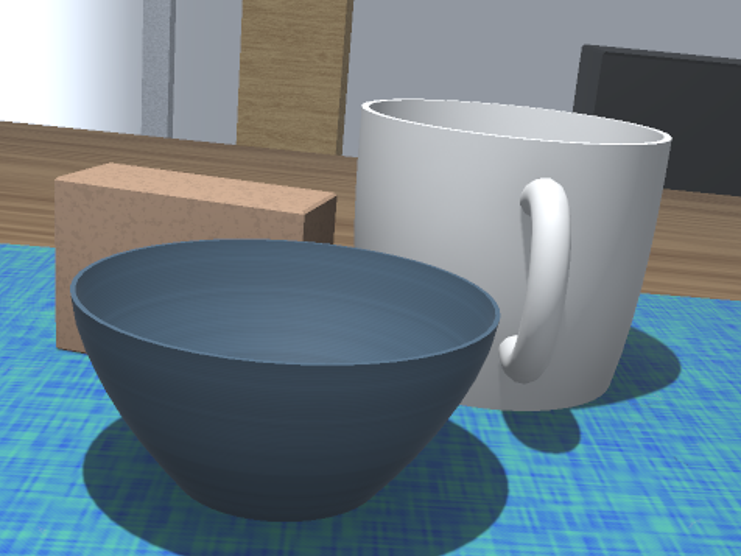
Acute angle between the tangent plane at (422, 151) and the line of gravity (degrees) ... 0
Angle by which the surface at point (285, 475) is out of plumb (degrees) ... 32
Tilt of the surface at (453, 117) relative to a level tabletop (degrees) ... 90
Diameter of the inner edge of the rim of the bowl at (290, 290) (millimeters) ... 94
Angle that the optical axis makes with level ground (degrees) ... 15
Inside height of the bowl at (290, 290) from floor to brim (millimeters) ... 40
